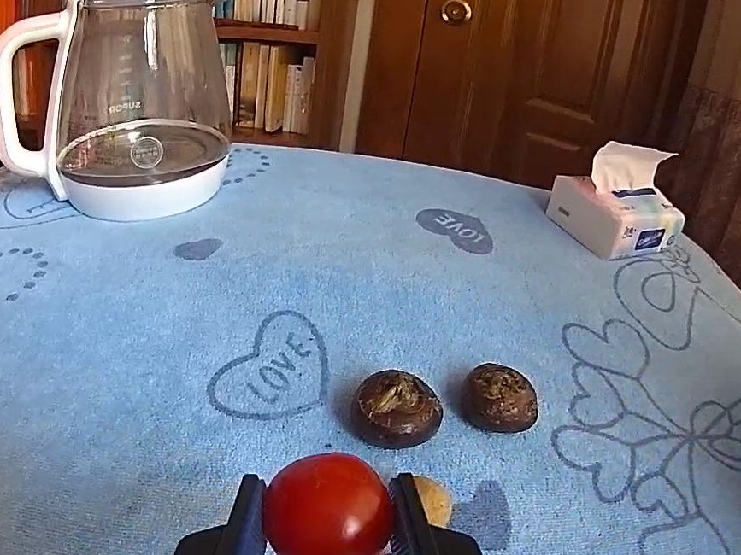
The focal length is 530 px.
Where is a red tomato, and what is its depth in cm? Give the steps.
Pixel: (325, 510)
Opposite edges: (269, 542), (383, 485)
Span in the image = √((383 − 269)² + (542 − 485)²) = 127 px
Actual span ≈ 2.8 cm
Depth = focal length × actual span ÷ span in the image = 530 × 2.8 ÷ 127 = 11.7 cm
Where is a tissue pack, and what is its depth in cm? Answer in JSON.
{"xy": [614, 209], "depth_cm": 41.0}
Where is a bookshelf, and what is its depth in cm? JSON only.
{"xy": [330, 43], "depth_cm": 104.5}
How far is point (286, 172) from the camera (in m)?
0.469
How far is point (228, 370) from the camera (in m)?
0.266
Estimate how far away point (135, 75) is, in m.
0.334
